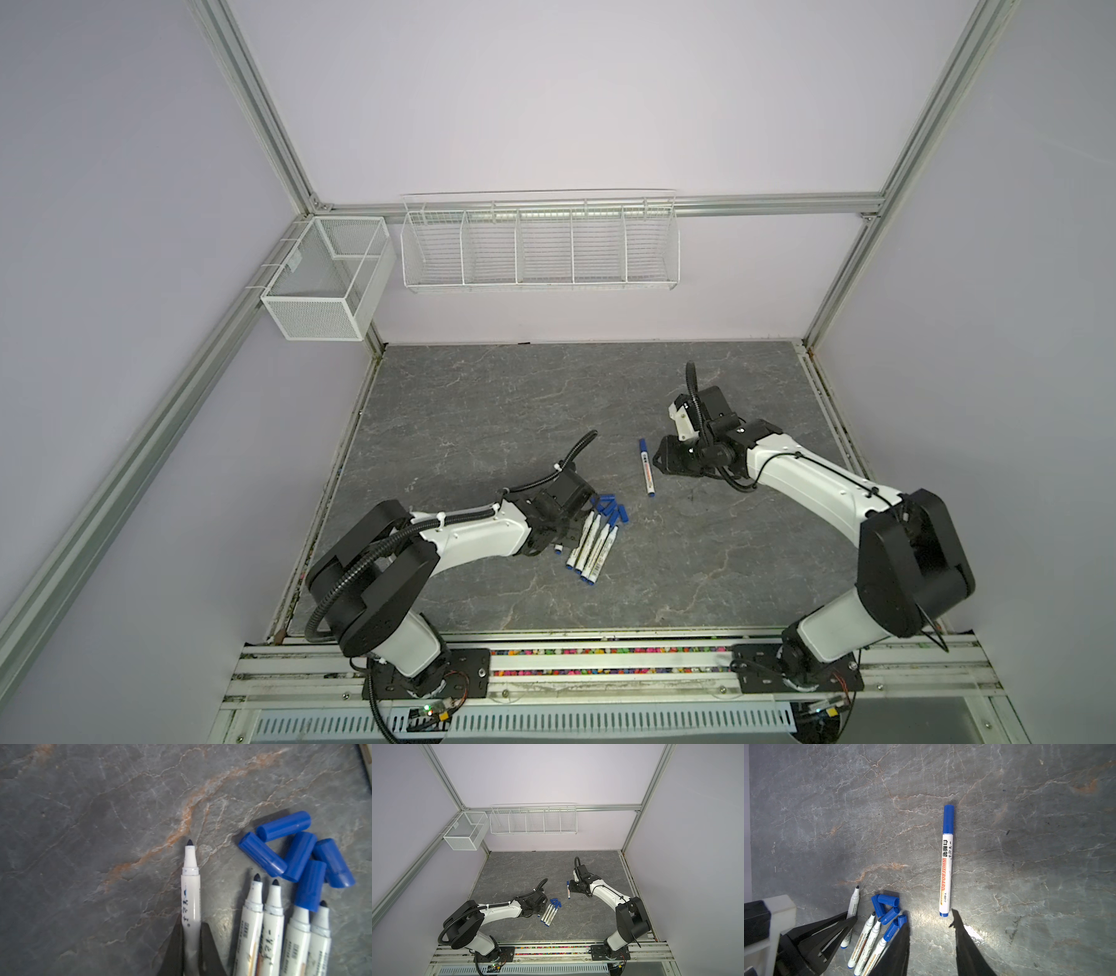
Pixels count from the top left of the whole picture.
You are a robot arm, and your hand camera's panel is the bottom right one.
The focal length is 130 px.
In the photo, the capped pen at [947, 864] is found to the right of the gripper.
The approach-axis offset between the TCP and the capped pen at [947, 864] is 8cm.
